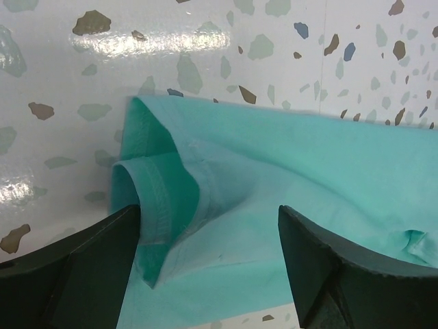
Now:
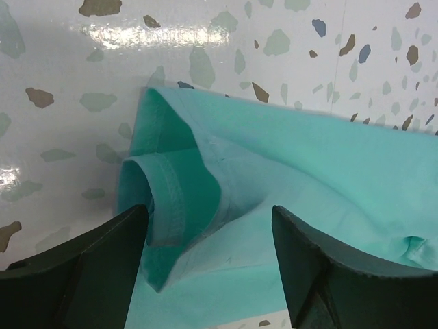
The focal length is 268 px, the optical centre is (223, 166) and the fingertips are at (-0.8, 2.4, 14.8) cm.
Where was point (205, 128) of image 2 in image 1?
[186, 132]
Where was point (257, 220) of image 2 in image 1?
[244, 218]
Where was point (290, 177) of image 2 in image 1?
[276, 175]
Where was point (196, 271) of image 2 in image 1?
[188, 267]
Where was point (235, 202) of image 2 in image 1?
[215, 200]
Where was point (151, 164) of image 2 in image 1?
[137, 168]
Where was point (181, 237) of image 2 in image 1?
[169, 235]
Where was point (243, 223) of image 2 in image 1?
[228, 220]
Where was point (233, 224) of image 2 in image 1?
[219, 222]
